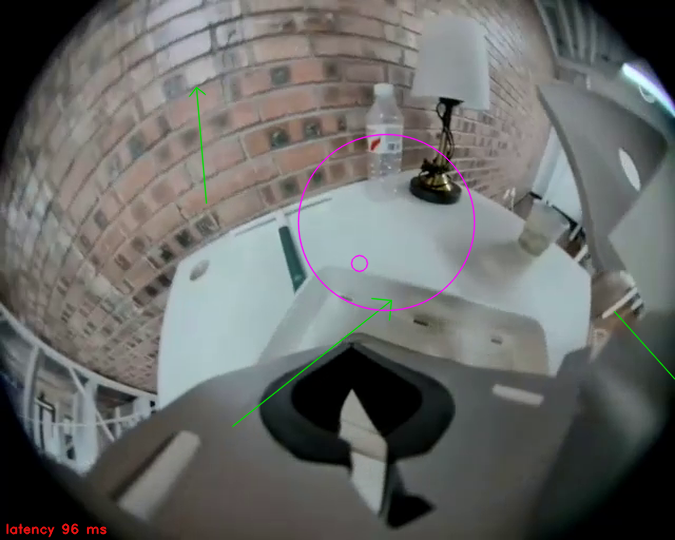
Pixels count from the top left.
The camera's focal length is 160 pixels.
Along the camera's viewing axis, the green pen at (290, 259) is 22 cm out.
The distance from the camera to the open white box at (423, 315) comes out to 16 cm.
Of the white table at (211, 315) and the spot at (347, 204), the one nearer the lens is the white table at (211, 315).
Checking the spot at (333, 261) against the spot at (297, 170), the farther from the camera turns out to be the spot at (297, 170).
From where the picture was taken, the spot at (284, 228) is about 26 cm away.
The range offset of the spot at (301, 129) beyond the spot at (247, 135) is 4 cm.
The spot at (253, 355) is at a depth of 16 cm.
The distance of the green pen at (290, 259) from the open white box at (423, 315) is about 19 cm.
